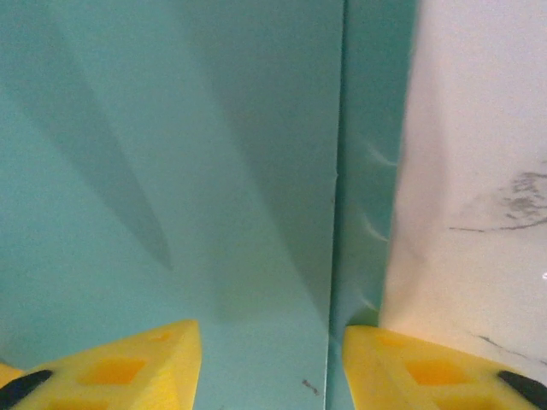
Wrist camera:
The point at (356, 275) has a depth from the camera of 81mm.
From where the picture was taken, the point at (220, 262) is about 93mm away.
The real-world distance between the point at (470, 135) and the point at (96, 313) is approximately 136mm.
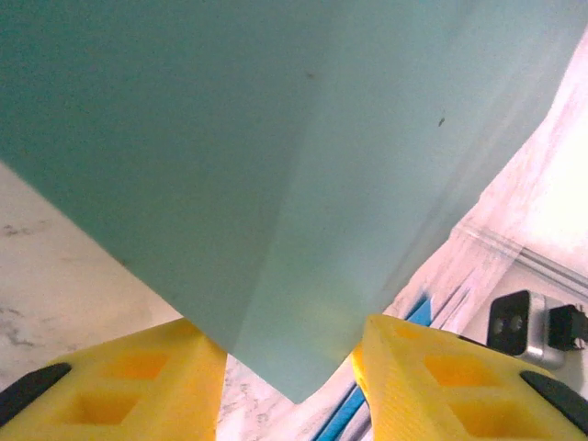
The point at (169, 242) has a depth from the camera of 83mm.
From where the picture was taken, the point at (514, 50) is about 173mm away.
The real-world distance between the point at (514, 50) and the point at (157, 197) is approximately 184mm.
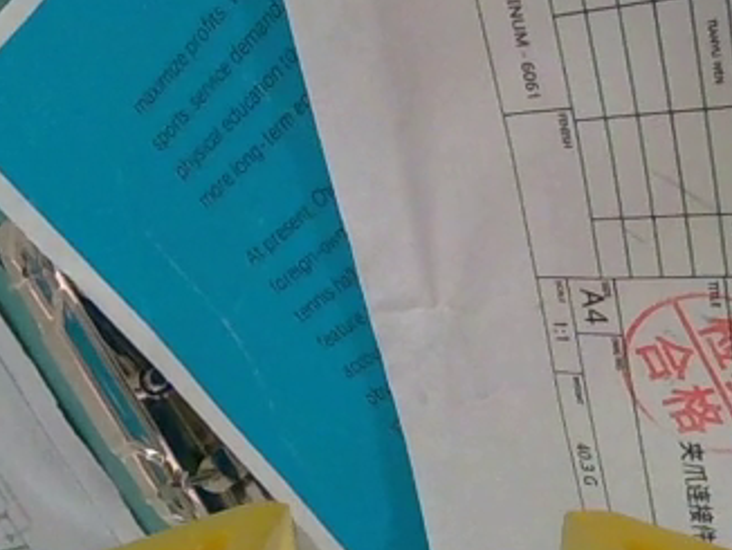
The point at (185, 270) has a depth from the camera of 175mm.
From where the picture was taken, the point at (445, 7) is about 118mm away.
The real-world distance between the point at (149, 144) and the point at (203, 234) is approximately 19mm.
